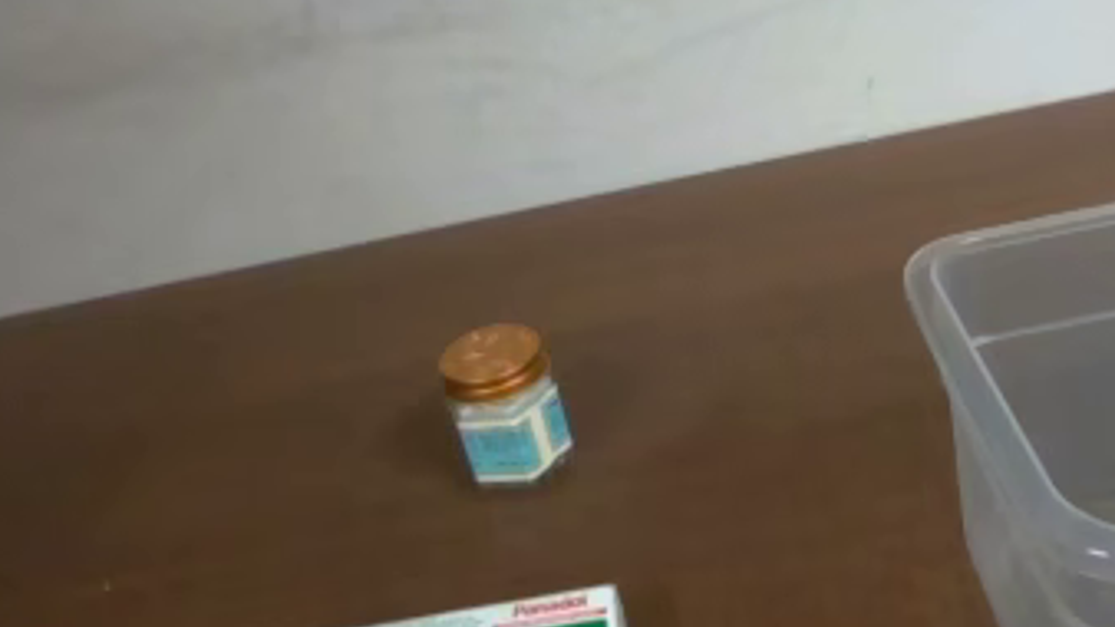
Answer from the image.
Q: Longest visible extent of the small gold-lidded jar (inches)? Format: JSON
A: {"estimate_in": 2.4}
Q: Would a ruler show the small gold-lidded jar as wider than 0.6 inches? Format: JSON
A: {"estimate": true}
